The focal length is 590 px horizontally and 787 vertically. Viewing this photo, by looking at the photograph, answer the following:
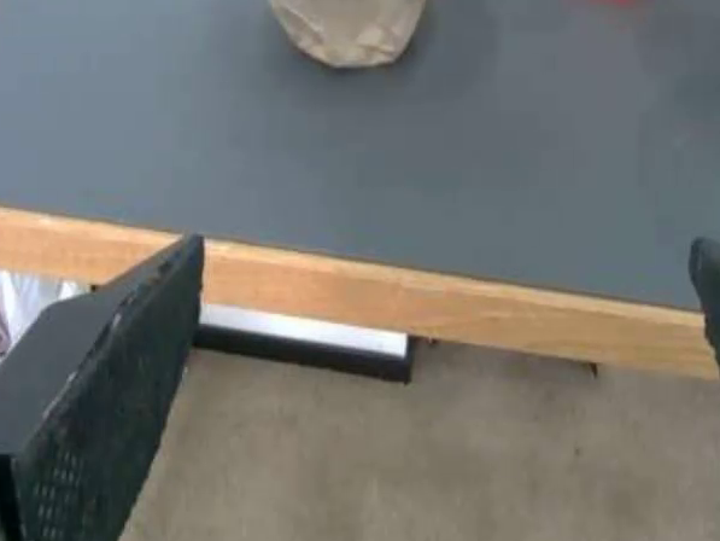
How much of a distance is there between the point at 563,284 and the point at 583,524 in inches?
36.70

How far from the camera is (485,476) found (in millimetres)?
1098

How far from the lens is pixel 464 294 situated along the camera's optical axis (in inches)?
9.38

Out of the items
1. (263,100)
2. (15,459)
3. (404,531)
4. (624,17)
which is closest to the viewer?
(15,459)

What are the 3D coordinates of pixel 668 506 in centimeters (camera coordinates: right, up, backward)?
(56.9, -32.5, -108.0)

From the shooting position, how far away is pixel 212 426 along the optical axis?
1.142 m

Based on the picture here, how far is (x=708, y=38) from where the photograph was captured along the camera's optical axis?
405mm

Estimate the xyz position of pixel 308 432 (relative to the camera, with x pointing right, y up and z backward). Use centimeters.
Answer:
(-9.7, -22.9, -114.2)

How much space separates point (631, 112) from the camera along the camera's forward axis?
33.0cm

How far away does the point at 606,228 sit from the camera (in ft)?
0.860

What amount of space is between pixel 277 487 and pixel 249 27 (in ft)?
2.609

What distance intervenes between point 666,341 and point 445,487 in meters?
0.891

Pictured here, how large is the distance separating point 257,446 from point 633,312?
0.964 m

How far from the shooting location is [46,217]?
25.8 centimetres

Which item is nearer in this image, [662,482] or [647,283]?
[647,283]

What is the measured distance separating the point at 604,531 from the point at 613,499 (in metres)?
0.061

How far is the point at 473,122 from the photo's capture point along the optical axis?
31.7cm

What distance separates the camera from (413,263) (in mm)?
244

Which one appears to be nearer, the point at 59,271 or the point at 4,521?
the point at 4,521

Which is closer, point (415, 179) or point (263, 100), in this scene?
point (415, 179)

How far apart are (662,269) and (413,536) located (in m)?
0.849

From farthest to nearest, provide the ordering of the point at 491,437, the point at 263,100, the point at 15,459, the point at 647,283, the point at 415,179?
the point at 491,437, the point at 263,100, the point at 415,179, the point at 647,283, the point at 15,459

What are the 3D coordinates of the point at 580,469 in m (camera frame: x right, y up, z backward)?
(0.418, -0.281, -1.116)
